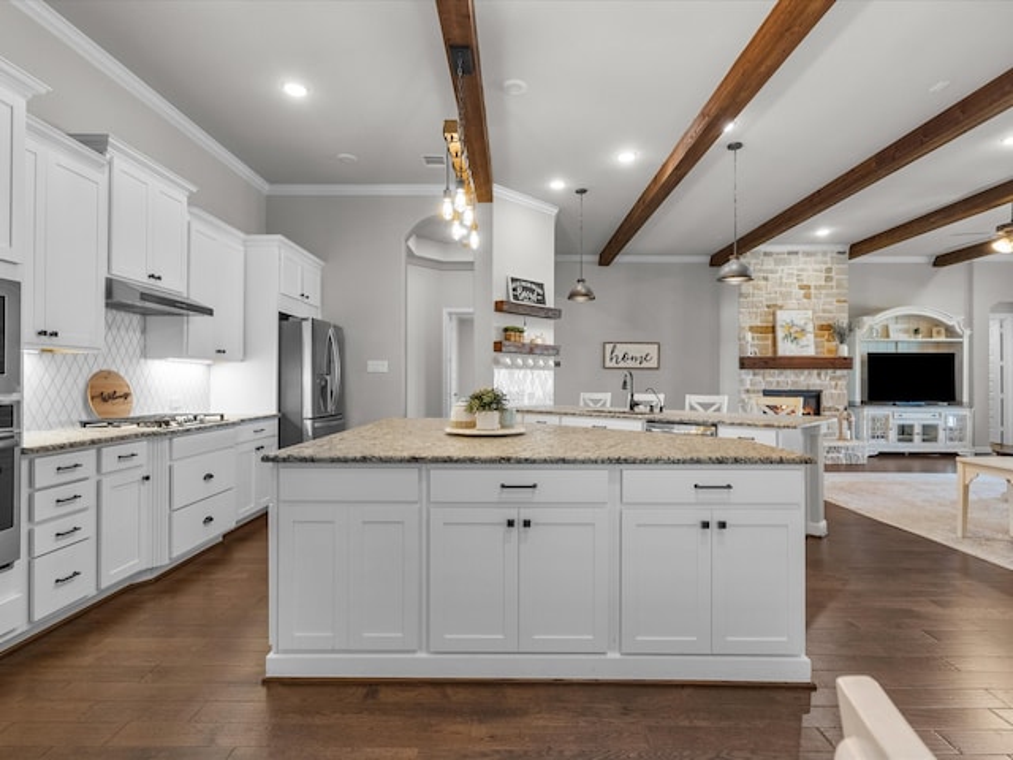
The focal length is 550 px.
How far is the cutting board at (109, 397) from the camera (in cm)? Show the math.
Opposite edges: (108, 369), (108, 419)
True size ≈ 32.1 cm
Apparent size = 419 - 369 = 50 px
Distance = focal length * true size / apparent size = 550 * 32.1 / 50 = 353.1 cm
